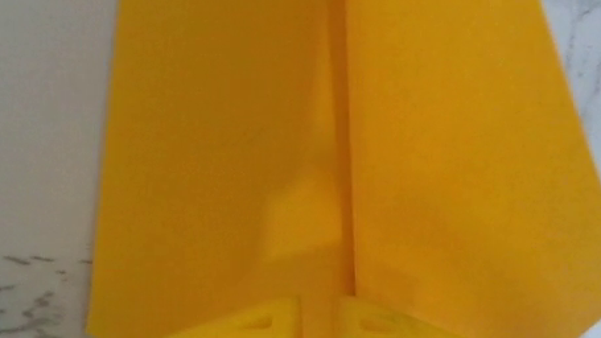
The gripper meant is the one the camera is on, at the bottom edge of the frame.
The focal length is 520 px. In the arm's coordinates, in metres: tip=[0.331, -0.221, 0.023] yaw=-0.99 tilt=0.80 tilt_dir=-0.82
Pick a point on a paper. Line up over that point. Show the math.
Paper: at (447, 111)
Where the gripper would land: (298, 309)
Offset right in the picture: about 0.025 m
Offset up in the picture: about 0.036 m
Picture right, in the arm's axes = (cos(yaw), sin(yaw)) = (cos(-0.99), sin(-0.99)) = (0.549, -0.836)
Picture up, in the arm's axes = (-sin(yaw), cos(yaw)) = (0.836, 0.549)
Move = offset right * picture right + offset up * picture up = 0.025 * (0.549, -0.836) + 0.036 * (0.836, 0.549) = (0.044, -0.001) m
Goal = tip + move = (0.331, -0.221) + (0.044, -0.001) = (0.375, -0.222) m
Distance to move = sqrt(0.044^2 + (-0.001)^2) = 0.044 m
Lined up before moving (within 0.02 m)? 0.044 >= 0.02, so no
